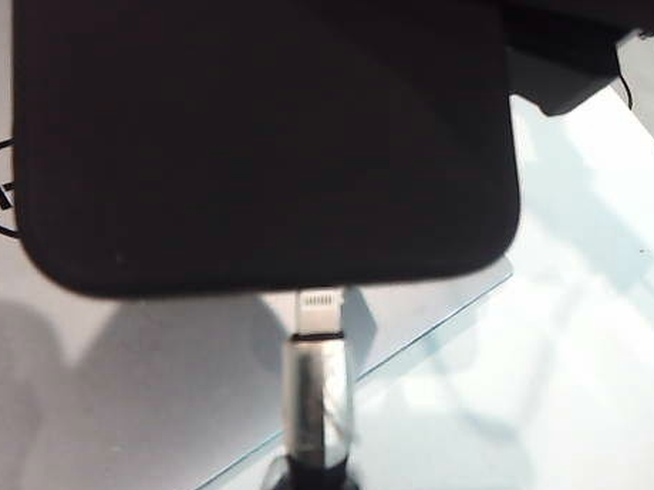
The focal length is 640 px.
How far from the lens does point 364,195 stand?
100mm

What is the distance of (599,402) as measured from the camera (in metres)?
0.29

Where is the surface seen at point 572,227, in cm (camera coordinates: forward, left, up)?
(34.6, -13.5, 0.9)

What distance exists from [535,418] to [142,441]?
0.545 feet

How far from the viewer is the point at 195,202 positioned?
94mm

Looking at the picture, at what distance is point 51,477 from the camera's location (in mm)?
190

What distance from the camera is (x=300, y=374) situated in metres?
0.10

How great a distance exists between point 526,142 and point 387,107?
0.942ft

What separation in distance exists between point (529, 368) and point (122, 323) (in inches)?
6.99

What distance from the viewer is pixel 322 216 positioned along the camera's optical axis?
3.85 inches

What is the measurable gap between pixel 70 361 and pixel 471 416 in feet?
0.51

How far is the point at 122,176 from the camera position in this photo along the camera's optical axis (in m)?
0.09

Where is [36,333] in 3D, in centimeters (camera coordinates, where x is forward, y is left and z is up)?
(20.7, 8.8, -2.7)

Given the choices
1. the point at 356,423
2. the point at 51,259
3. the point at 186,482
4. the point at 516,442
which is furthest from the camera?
the point at 516,442

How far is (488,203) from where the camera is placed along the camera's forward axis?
10.5 centimetres

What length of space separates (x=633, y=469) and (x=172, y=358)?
0.689ft

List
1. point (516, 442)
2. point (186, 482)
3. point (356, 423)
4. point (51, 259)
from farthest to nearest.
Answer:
point (516, 442), point (356, 423), point (186, 482), point (51, 259)

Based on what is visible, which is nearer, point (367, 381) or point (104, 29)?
point (104, 29)

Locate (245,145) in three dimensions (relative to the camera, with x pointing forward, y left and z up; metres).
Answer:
(0.097, 0.012, 0.015)

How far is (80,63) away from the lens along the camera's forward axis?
9.5 centimetres

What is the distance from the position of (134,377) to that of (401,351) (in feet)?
0.33

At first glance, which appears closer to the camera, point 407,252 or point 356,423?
point 407,252

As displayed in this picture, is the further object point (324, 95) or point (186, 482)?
point (186, 482)
